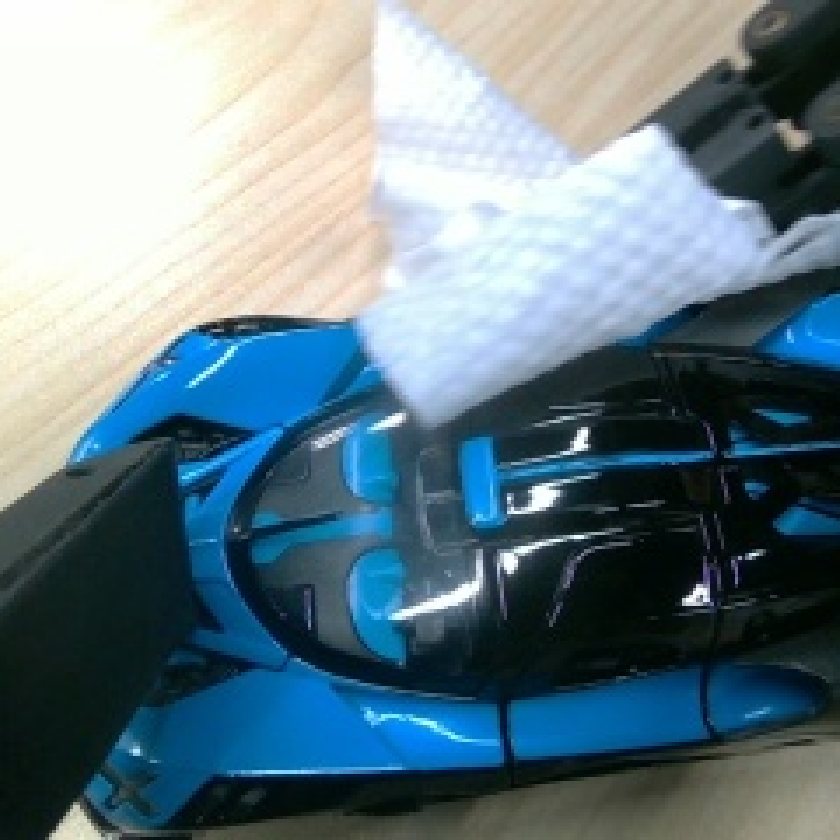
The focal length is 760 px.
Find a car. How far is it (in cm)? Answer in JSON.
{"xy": [575, 586], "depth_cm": 8.3}
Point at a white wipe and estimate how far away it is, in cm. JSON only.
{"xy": [558, 250], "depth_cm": 8.7}
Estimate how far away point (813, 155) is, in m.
0.104
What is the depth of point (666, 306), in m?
0.095
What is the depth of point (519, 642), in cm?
8.3
